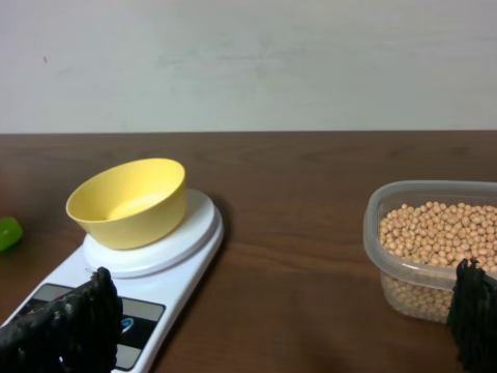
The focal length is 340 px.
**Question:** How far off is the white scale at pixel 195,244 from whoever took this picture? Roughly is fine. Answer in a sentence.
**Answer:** Looking through the camera, the white scale at pixel 195,244 is about 0.32 metres away.

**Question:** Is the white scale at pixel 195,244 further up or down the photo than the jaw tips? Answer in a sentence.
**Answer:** The white scale at pixel 195,244 is further up in the photo.

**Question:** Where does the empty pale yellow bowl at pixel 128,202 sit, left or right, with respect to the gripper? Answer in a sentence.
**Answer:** To bring the tool in line with the empty pale yellow bowl at pixel 128,202, nudge it left.

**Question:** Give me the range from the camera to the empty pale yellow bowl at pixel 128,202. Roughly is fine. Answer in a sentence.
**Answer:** From the lens, the empty pale yellow bowl at pixel 128,202 is about 0.38 metres away.

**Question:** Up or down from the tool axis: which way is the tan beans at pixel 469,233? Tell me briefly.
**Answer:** Go down.

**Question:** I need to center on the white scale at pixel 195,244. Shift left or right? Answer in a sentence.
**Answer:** The white scale at pixel 195,244 lies to the gripper's left.

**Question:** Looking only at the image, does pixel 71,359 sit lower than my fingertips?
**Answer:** Yes.

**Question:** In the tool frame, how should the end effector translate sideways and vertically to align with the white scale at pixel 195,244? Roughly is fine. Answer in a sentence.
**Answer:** It's 0.08 metres to the left and 0.12 metres down in the gripper's frame.

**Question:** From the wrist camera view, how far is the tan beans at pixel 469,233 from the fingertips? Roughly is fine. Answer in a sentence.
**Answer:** Right now, the tan beans at pixel 469,233 are 0.23 metres from the gripper tips.

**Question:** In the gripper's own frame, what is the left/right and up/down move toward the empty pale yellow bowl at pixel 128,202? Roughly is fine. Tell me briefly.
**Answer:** You'd move 0.17 metres to the left and 0.11 metres down.

